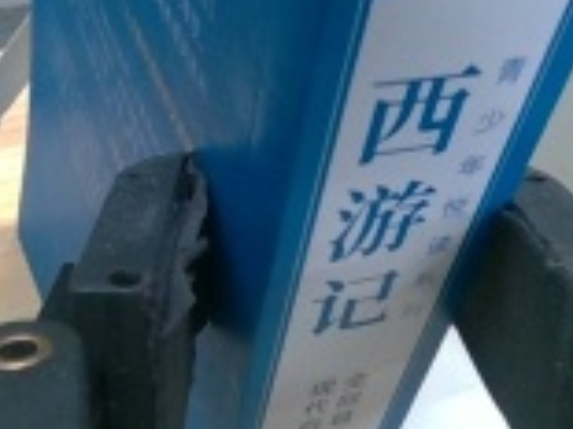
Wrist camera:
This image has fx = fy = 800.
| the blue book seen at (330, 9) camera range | 6 centimeters |
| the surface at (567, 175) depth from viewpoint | 24 centimeters |
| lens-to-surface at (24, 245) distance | 29 centimeters |
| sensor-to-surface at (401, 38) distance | 7 centimeters |
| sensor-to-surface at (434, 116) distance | 7 centimeters |
